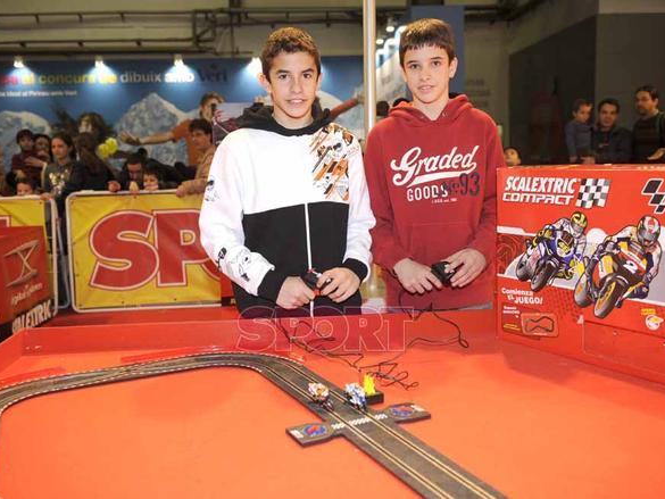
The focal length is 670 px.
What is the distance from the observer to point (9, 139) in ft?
36.7

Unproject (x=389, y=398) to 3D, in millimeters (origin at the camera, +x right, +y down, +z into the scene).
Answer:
(115, 302, 1350)

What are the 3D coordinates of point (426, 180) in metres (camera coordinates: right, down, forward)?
(0.30, -0.22, 2.09)

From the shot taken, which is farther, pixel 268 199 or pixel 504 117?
pixel 504 117

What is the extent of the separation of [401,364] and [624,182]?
65 cm

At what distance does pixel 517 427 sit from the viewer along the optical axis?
1206 millimetres

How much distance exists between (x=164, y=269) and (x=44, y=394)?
14.4ft

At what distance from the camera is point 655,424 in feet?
4.00

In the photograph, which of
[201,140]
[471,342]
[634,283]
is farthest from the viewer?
[201,140]

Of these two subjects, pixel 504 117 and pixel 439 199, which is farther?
pixel 504 117

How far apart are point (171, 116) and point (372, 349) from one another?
1035 centimetres

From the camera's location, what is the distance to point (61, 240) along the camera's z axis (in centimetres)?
594

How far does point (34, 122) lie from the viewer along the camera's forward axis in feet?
36.5

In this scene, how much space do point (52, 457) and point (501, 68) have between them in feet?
42.5

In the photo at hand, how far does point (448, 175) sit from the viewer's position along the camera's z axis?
2090 millimetres

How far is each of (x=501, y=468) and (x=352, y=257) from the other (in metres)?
0.99

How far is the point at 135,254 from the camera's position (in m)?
5.71

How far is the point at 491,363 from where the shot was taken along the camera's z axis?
1.58 metres

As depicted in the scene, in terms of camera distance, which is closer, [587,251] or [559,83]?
[587,251]

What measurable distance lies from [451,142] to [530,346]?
0.74 metres

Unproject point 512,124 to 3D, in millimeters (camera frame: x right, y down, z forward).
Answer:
(3440, -2394, 12763)

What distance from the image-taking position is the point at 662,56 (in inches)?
384

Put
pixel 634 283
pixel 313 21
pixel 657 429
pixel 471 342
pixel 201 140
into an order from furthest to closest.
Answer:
pixel 313 21
pixel 201 140
pixel 471 342
pixel 634 283
pixel 657 429
